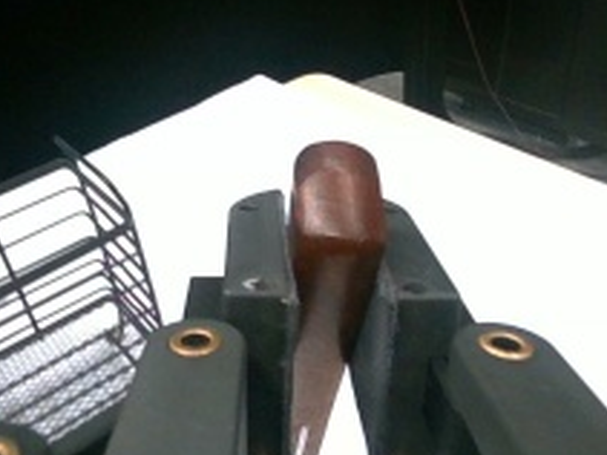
**Question:** Identify the one closer to the camera: the surface at (504, 240) or the handle at (338, 223).
**Answer:** The handle at (338, 223), I think.

**Question:** depth from camera for the surface at (418, 33)
**Answer:** The camera is 1591mm from the surface at (418, 33).

**Question:** i need the depth for the surface at (257, 303)
**Answer:** About 74mm from the camera.

